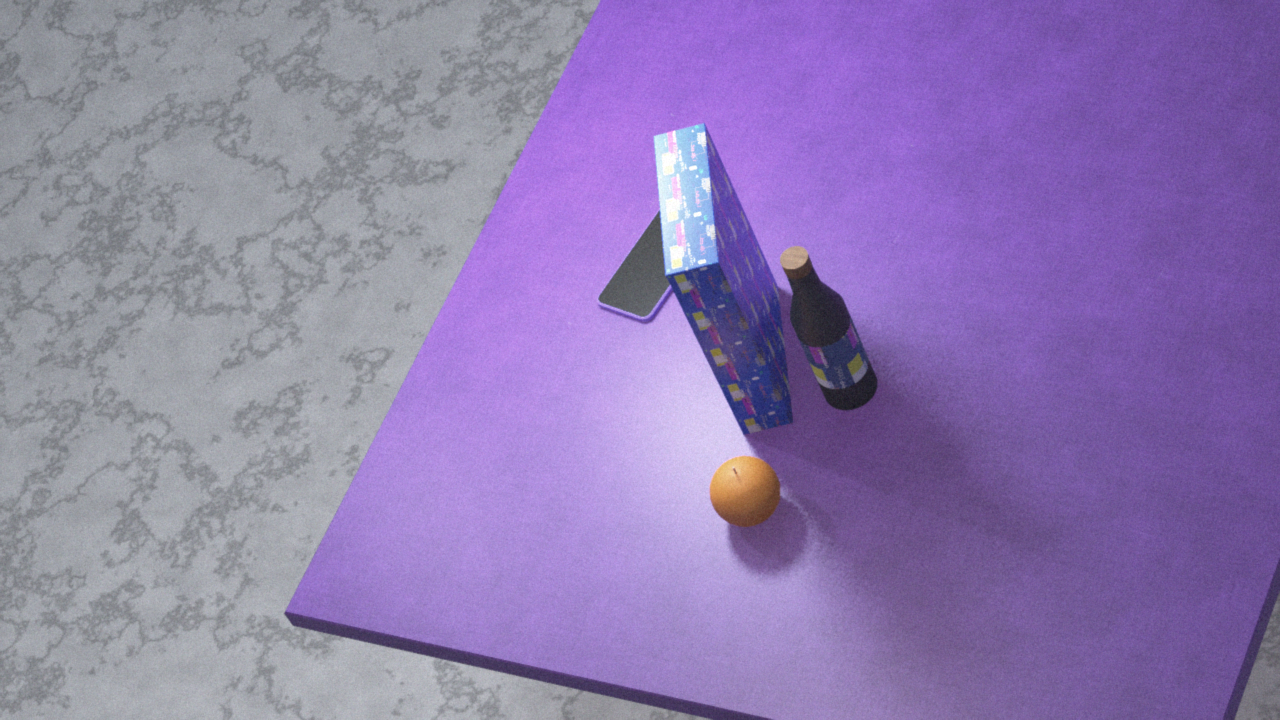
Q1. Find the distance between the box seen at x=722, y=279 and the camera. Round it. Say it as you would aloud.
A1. Three hundred forty-two centimetres.

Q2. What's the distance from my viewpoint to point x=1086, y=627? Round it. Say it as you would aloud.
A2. Three hundred thirty-five centimetres.

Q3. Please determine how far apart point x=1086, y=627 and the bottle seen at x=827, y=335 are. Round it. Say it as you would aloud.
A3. Forty-one centimetres.

